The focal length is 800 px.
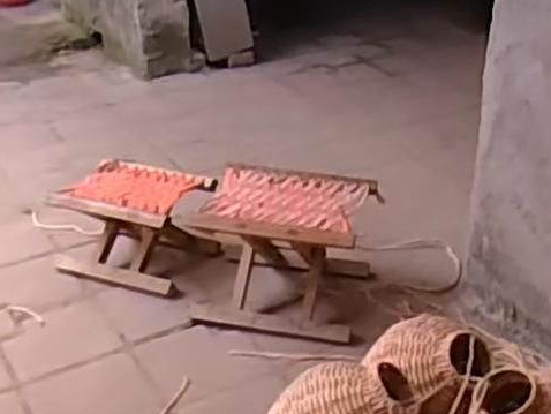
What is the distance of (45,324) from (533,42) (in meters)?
1.070

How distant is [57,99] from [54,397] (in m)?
1.595

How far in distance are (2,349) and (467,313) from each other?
925 mm

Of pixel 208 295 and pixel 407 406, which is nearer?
pixel 407 406

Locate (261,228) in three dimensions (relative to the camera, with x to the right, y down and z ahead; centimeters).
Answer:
(-2.6, 4.0, 147.5)

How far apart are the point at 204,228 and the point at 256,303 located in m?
0.229

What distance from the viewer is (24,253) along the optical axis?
1846 millimetres

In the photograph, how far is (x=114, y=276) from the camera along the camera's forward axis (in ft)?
5.677

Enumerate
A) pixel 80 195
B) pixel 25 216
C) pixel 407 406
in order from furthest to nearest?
pixel 25 216 → pixel 80 195 → pixel 407 406

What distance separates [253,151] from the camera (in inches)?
102.77

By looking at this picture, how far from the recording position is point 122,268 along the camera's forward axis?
1750 millimetres

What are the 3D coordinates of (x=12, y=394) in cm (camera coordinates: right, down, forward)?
(-45.5, 32.6, 142.3)

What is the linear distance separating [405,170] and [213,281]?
1030 millimetres

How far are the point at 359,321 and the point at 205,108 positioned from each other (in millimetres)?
1427

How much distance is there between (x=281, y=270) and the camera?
182.0cm

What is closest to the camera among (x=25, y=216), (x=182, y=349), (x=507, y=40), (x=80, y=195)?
(x=507, y=40)

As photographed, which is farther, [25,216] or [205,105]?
[205,105]

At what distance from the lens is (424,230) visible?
2477 mm

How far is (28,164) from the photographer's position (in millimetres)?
2396

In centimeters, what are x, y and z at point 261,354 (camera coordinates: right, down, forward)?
(-2.7, 28.4, 154.2)

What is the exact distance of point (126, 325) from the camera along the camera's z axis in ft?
5.276

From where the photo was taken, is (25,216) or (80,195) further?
(25,216)

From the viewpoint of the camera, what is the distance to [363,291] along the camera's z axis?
1.711 m
